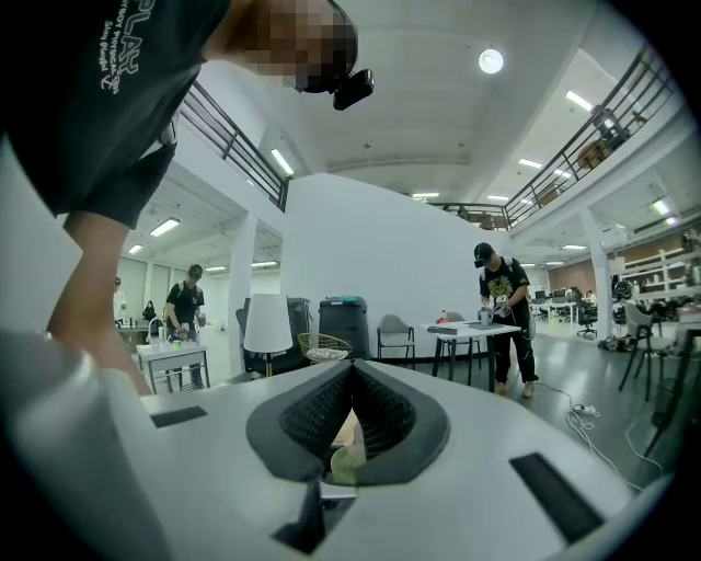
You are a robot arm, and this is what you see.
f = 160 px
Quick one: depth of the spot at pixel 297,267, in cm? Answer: Approximately 282.4 cm.
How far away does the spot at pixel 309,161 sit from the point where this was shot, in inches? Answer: Around 164.1 in.
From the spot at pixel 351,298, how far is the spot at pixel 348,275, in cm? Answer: Estimated: 86.6 cm.
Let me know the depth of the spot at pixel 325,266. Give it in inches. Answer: Its depth is about 107.4 in.
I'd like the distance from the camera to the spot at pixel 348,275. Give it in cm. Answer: The camera is 264.0 cm from the spot at pixel 348,275.
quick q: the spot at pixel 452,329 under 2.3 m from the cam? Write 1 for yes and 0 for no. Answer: 1
